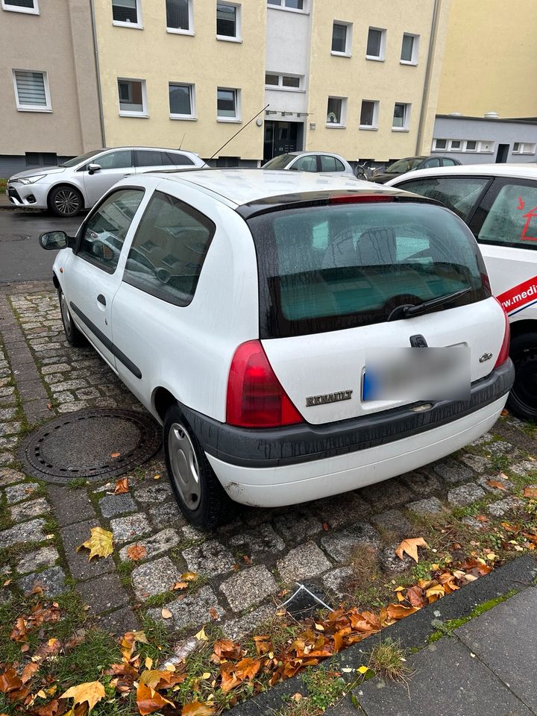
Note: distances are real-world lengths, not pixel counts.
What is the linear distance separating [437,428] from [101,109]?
64.3ft

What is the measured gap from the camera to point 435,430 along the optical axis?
2590 millimetres

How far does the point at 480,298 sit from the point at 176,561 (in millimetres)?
2072

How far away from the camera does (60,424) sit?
373 cm

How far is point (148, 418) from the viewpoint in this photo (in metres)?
3.85

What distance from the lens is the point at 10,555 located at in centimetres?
252

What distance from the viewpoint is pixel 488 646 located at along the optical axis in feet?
6.81

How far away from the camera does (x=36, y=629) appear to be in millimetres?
2131

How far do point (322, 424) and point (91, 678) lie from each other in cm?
131

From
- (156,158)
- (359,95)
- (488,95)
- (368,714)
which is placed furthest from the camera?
(488,95)

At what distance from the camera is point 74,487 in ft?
10.0

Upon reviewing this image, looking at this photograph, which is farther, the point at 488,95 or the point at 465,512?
the point at 488,95

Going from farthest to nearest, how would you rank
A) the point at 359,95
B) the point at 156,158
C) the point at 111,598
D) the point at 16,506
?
the point at 359,95 → the point at 156,158 → the point at 16,506 → the point at 111,598

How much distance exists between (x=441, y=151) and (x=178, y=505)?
102ft

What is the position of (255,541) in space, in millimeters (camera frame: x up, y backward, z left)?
(-943, -2668, 67)

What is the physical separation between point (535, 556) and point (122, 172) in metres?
13.5

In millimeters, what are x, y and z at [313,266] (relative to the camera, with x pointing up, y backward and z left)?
(400, -2281, -198)

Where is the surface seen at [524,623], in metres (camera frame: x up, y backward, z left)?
(-1.12, -2.19, -1.08)

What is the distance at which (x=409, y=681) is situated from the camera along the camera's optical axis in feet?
6.32

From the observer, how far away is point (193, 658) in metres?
2.02

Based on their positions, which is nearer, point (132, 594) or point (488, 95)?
point (132, 594)

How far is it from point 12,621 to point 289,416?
1435 millimetres
